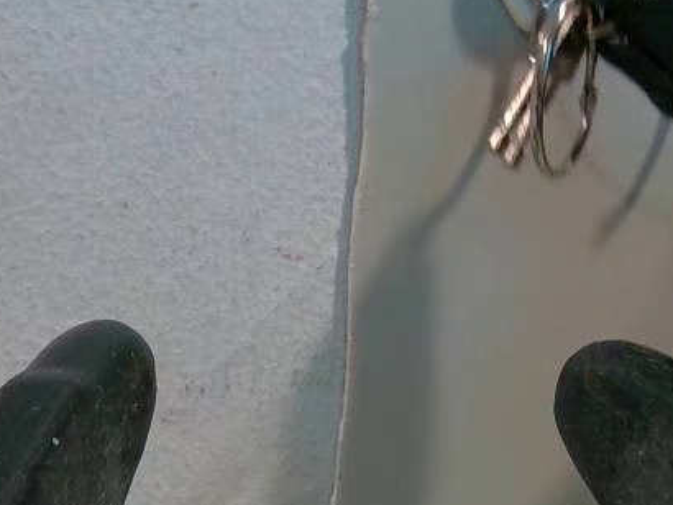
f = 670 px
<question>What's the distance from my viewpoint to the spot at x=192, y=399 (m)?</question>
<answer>Depth: 0.208 meters.</answer>
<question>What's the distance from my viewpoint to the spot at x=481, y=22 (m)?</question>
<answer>Depth: 0.209 meters.</answer>
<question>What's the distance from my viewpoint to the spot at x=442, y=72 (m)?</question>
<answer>Depth: 0.208 meters.</answer>
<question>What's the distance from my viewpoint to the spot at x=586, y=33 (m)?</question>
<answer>Depth: 0.172 meters.</answer>
